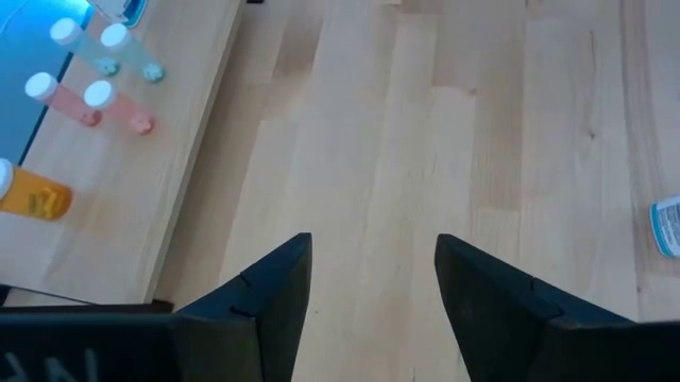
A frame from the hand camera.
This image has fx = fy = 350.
What is the depth gap between the gripper fingertips and the orange bottle near (36,197), along the approach direction only? A rough figure will do. Something like 20 cm.
Estimate how far the orange bottle near (36,197) sits to the left or right of the gripper tips. A rough figure will do. That's 30 cm to the left.
